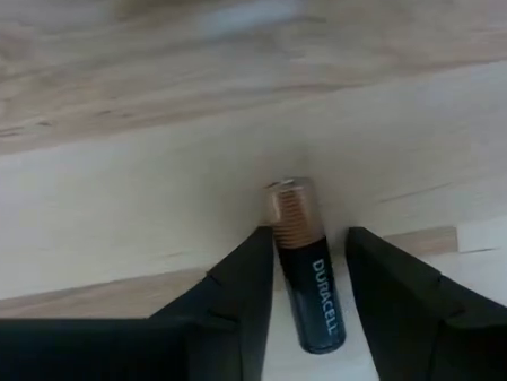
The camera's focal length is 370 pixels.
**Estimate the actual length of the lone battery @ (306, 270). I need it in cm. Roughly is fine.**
Around 5 centimeters, longest side.

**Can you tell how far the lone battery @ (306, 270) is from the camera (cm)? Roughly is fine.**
Looks like 9 centimeters.

